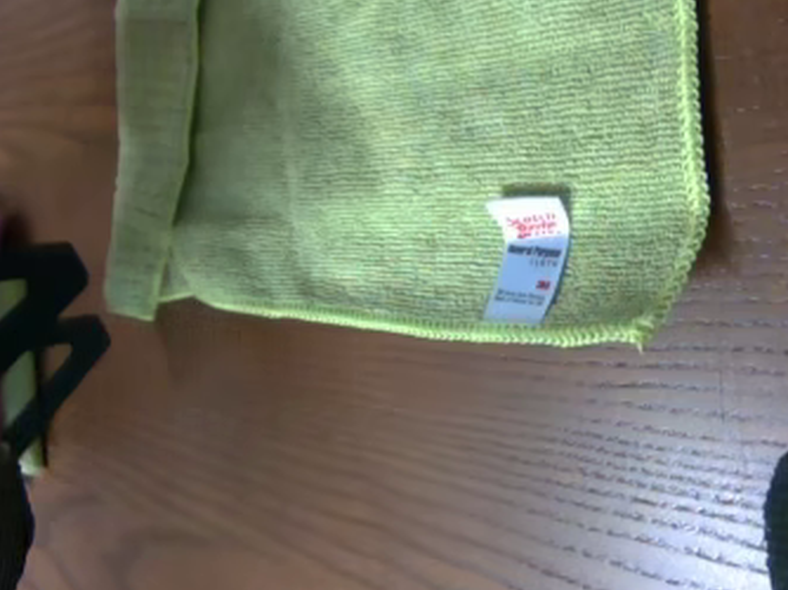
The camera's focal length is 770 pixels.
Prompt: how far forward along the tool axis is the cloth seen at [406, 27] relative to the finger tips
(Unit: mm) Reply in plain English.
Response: Measured along the approach axis, the fingertips are short of the cloth seen at [406, 27] by 171 mm.

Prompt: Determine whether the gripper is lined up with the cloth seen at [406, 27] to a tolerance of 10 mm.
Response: Nope

